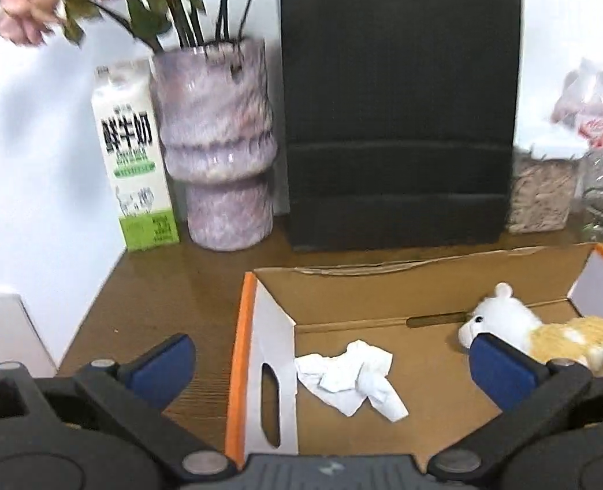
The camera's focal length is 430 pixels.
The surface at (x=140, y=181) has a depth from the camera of 495 millimetres.
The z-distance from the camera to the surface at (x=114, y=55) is 507 millimetres.
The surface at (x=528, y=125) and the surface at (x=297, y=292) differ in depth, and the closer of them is the surface at (x=297, y=292).
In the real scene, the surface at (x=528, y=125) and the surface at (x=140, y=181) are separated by 505 millimetres, point to point.
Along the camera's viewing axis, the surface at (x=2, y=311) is 751 millimetres out.
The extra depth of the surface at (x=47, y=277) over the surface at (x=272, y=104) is 209 millimetres.
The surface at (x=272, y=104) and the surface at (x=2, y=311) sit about 727 millimetres from each other.
